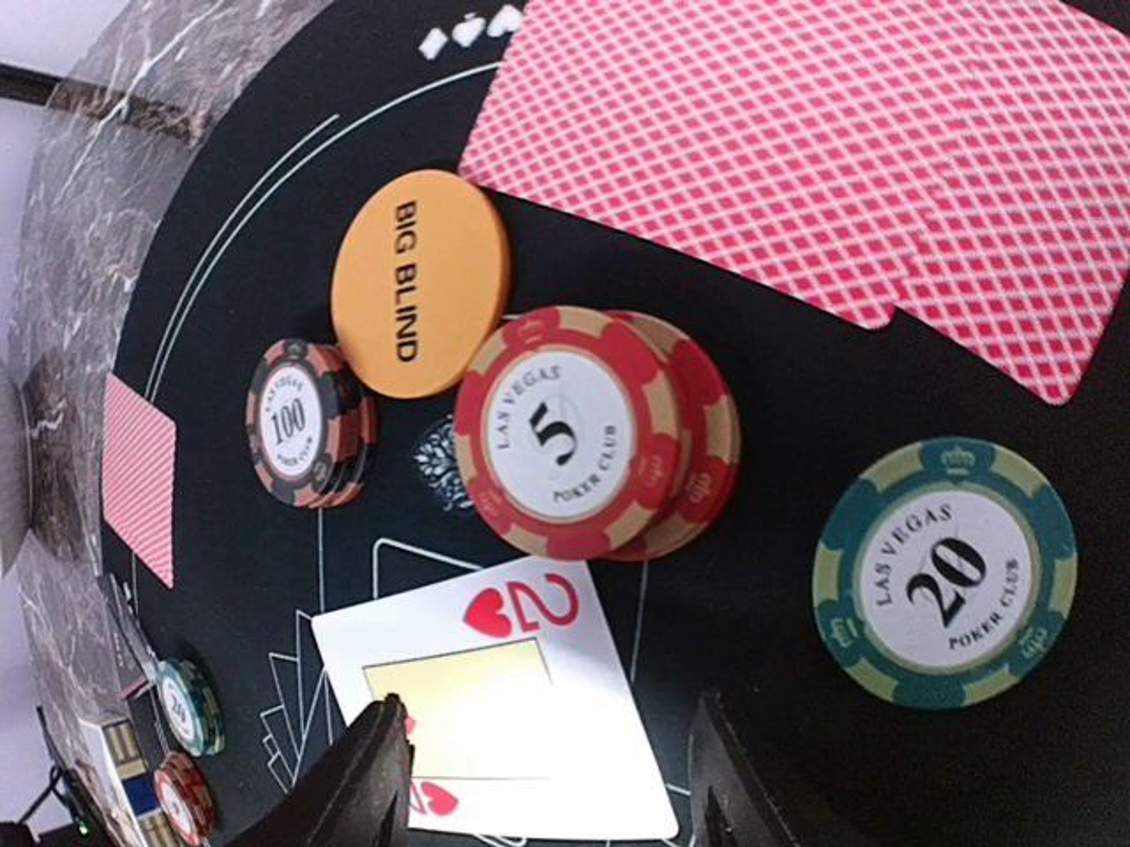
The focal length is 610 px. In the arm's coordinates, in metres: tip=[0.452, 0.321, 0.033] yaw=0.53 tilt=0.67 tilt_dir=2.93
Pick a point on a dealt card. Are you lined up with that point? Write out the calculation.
Dealt card: at (500, 660)
Spot straight below the gripper: (590, 698)
Error right in the picture ~ -0.021 m
Error up in the picture ~ 0.004 m
Picture right, in the arm's axes = (cos(yaw), sin(yaw)) = (cos(0.53), sin(0.53)) = (0.863, 0.506)
Picture up, in the arm's axes = (-sin(yaw), cos(yaw)) = (-0.506, 0.863)
Move = error right * picture right + error up * picture up = -0.021 * (0.863, 0.506) + 0.004 * (-0.506, 0.863) = (-0.020, -0.007) m
Goal = tip + move = (0.452, 0.321) + (-0.020, -0.007) = (0.432, 0.314) m
Length of the move = sqrt((-0.020)**2 + (-0.007)**2) = 0.021 m
Lined up (within 0.02 m)? 0.021 >= 0.02, so no
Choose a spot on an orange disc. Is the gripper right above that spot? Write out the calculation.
Orange disc: at (421, 274)
Spot straight below the gripper: (590, 698)
Error right in the picture ~ -0.036 m
Error up in the picture ~ 0.083 m
Picture right, in the arm's axes = (cos(yaw), sin(yaw)) = (cos(0.53), sin(0.53)) = (0.863, 0.506)
Picture up, in the arm's axes = (-sin(yaw), cos(yaw)) = (-0.506, 0.863)
Move = error right * picture right + error up * picture up = -0.036 * (0.863, 0.506) + 0.083 * (-0.506, 0.863) = (-0.073, 0.053) m
Goal = tip + move = (0.452, 0.321) + (-0.073, 0.053) = (0.379, 0.374) m
Length of the move = sqrt((-0.073)**2 + 0.053**2) = 0.090 m
Lined up (within 0.02 m)? 0.090 >= 0.02, so no
